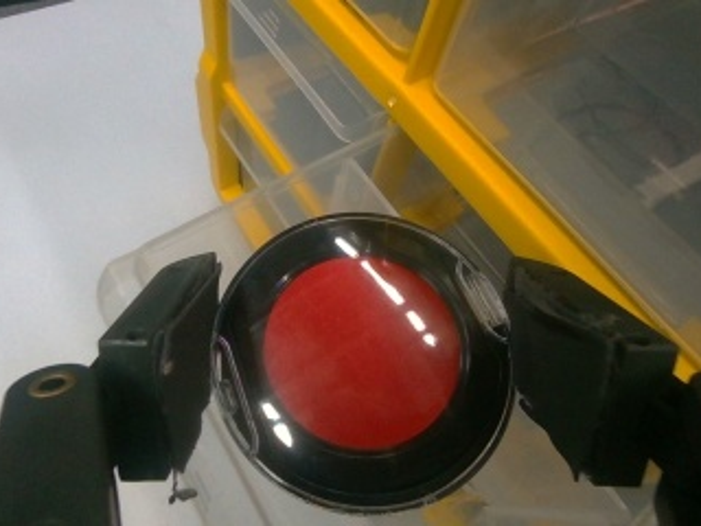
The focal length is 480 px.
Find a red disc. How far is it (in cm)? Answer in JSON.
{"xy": [362, 342], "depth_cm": 8.2}
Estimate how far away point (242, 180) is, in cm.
34.5
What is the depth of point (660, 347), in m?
0.06
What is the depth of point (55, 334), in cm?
30.7
